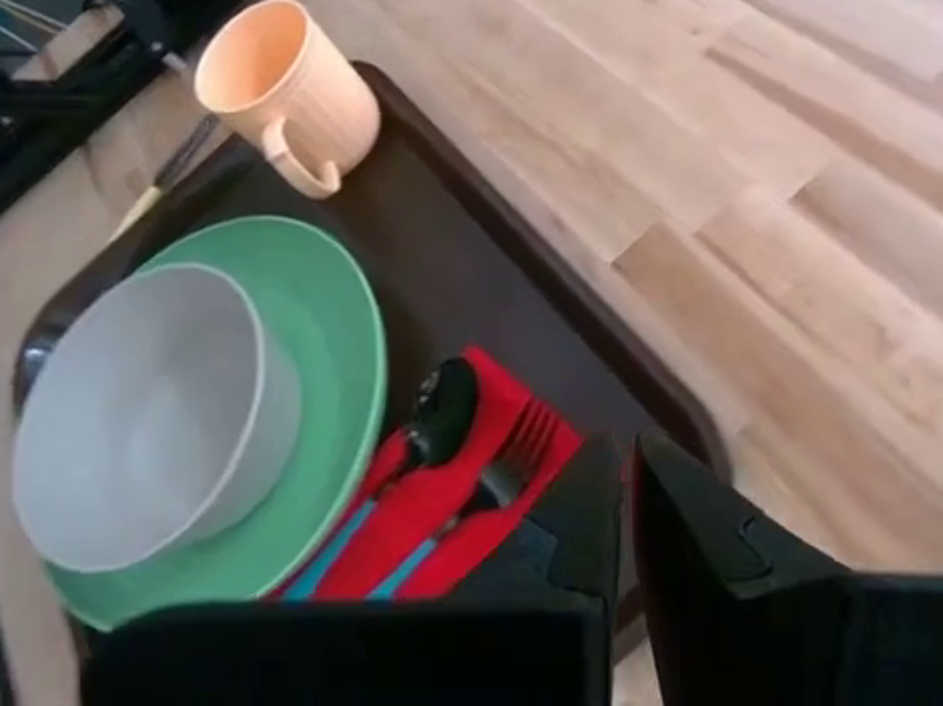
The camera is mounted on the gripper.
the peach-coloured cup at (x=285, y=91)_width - 3.2 inches
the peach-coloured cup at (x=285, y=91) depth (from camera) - 14.9 inches
